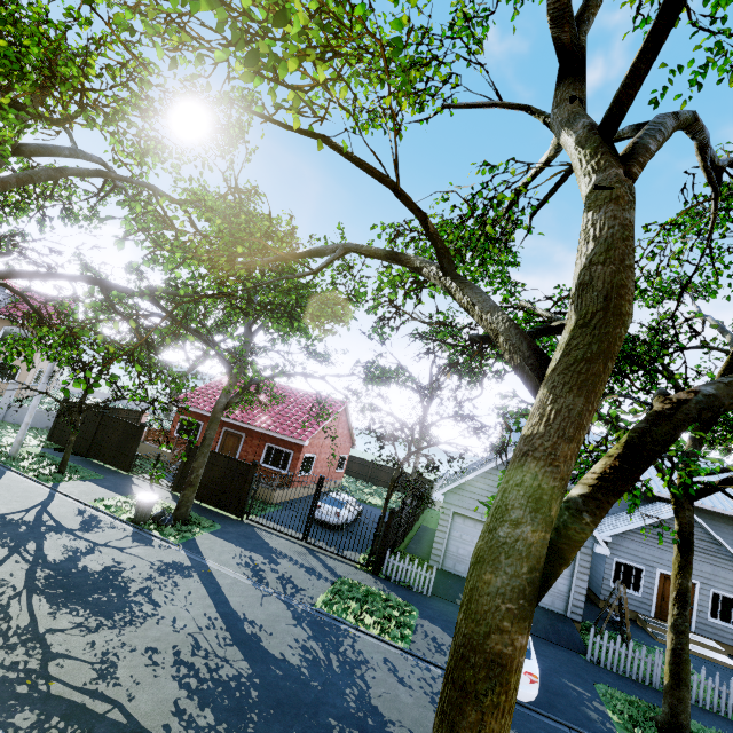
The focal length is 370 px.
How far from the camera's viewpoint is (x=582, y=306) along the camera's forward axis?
2.71 metres

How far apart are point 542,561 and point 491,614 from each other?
0.46 meters

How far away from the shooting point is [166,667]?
731 centimetres

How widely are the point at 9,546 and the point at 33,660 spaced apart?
4.86 metres

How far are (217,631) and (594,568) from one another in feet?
64.5

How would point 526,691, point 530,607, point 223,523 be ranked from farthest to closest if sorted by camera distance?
1. point 223,523
2. point 526,691
3. point 530,607

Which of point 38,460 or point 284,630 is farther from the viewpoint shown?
point 38,460

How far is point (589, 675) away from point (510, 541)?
13864mm

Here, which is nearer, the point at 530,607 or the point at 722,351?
the point at 530,607

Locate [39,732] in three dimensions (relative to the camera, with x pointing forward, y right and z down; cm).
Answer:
(546, -487, 545)

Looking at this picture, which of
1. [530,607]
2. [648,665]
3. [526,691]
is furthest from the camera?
[648,665]

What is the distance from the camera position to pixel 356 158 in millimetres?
3783

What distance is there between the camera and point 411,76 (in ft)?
11.1

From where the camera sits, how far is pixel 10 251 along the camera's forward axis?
920 cm

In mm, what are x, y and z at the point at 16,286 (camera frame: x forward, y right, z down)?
(33031, -31535, -7174)

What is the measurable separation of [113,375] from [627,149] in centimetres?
733

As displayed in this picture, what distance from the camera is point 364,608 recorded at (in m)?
11.8

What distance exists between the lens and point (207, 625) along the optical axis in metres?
8.91

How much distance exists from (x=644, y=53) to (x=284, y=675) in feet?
37.0

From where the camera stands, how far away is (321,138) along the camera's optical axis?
11.8 feet

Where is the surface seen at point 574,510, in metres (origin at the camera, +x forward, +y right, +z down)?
(2.57, 1.46, 1.01)

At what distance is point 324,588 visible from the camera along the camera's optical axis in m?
12.5

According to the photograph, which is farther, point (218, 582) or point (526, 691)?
point (218, 582)
